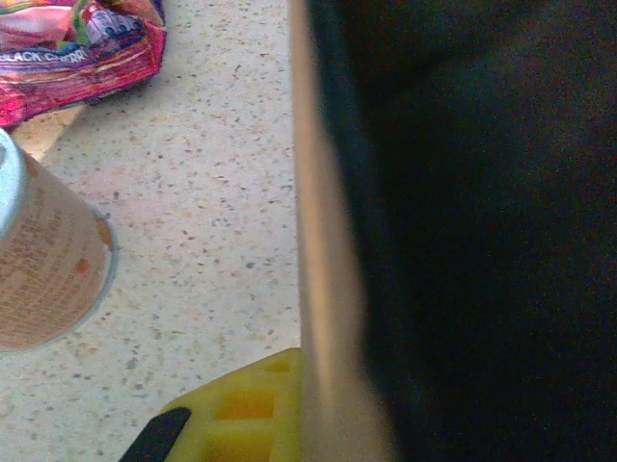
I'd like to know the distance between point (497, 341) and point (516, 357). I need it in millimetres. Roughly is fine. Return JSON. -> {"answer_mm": 9}
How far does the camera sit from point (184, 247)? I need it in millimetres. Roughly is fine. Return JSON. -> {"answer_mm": 175}
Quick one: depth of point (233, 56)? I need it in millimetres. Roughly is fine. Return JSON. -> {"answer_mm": 229}
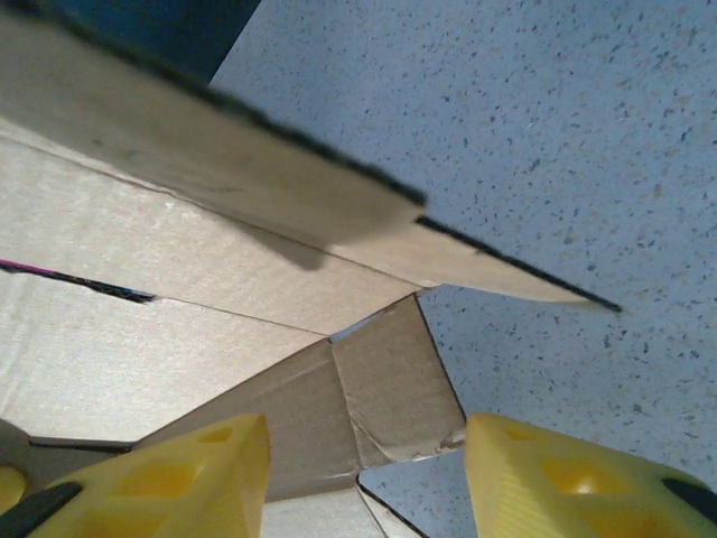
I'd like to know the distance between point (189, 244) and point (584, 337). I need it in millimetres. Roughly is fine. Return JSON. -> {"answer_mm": 198}
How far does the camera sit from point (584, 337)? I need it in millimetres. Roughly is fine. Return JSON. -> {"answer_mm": 216}
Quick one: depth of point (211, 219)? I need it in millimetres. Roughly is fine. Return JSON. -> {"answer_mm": 79}
